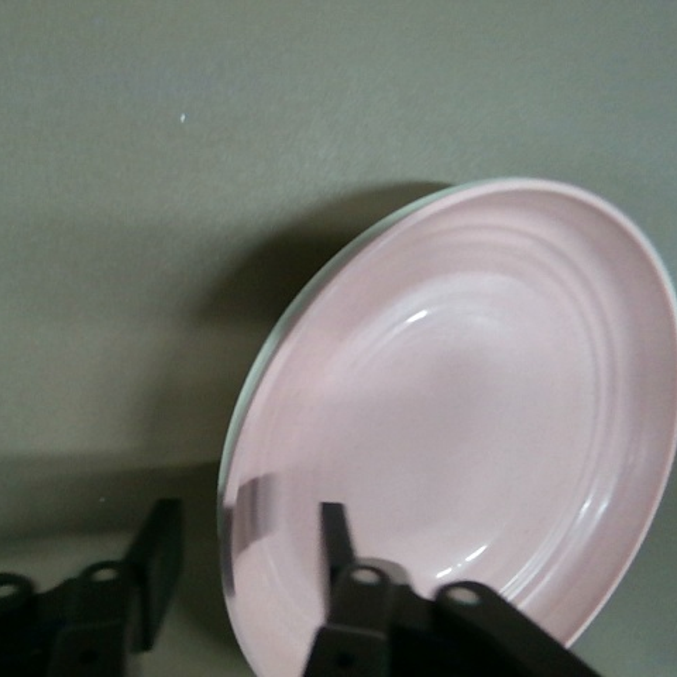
fingertips to the pale pink plate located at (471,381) ... 3.0 inches to the right, 1.8 inches up, 1.3 inches forward
